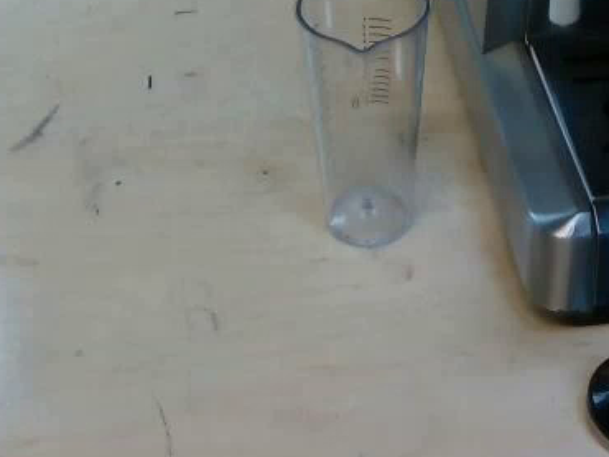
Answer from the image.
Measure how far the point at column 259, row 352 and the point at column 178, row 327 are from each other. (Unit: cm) 3.8 cm
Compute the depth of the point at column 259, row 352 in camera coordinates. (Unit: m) 0.415 m
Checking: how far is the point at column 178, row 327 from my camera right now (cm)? 42.7 cm
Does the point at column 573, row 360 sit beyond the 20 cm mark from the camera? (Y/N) Y
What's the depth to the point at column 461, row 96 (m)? 0.530 m
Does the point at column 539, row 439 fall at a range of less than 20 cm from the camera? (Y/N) N
